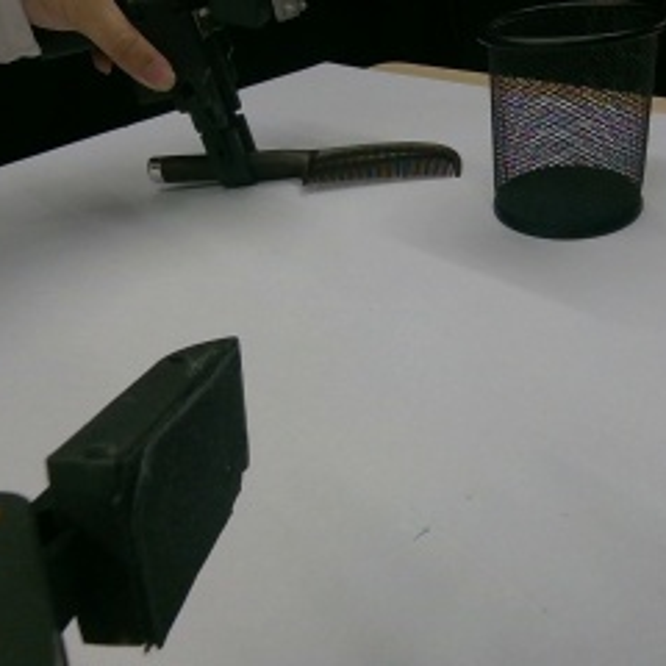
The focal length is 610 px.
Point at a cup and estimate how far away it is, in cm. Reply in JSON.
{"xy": [573, 48], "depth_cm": 25.5}
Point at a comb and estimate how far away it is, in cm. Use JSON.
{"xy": [400, 159], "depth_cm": 40.8}
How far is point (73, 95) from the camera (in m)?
1.09
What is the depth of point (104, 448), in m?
0.06
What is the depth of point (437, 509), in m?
0.19
